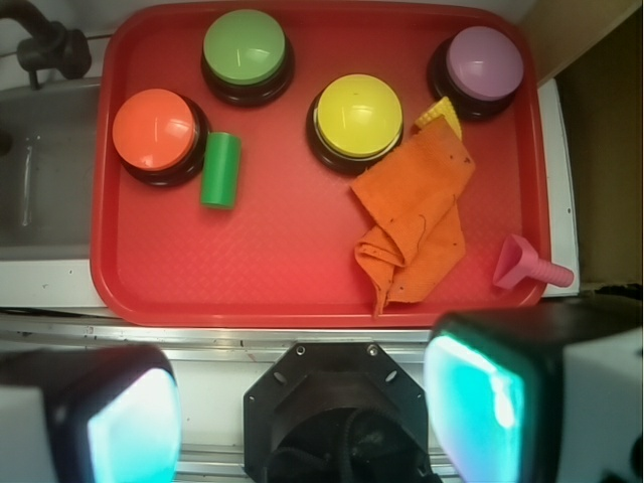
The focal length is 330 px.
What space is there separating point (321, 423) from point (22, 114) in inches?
15.55

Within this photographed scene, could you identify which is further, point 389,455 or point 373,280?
point 373,280

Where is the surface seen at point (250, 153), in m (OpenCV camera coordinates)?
(-0.051, -0.084, 0.301)

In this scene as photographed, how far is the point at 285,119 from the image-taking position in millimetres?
304

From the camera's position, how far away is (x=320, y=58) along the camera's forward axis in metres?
0.309

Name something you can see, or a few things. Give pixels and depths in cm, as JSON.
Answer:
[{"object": "yellow button", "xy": [360, 116], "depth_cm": 26.6}, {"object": "orange button", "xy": [155, 131], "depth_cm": 26.7}, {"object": "little pink funnel", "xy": [528, 268], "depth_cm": 27.3}, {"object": "red tray", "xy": [302, 286], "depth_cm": 29.1}, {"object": "pale green button", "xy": [245, 46], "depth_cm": 27.5}, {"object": "green cylinder", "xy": [219, 171], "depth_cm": 27.1}]

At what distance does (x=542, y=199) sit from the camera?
28.8 cm

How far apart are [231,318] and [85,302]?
0.449 ft

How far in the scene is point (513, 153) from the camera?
303 millimetres

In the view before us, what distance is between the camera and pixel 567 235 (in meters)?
0.307

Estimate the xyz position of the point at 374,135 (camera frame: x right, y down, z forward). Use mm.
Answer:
(56, -90, 267)

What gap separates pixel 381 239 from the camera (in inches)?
10.84

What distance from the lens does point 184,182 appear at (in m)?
0.295

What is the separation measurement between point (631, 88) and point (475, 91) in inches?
5.29

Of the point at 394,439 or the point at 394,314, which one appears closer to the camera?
the point at 394,439

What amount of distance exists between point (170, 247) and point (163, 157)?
77mm

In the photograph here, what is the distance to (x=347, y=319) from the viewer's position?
28.0 centimetres
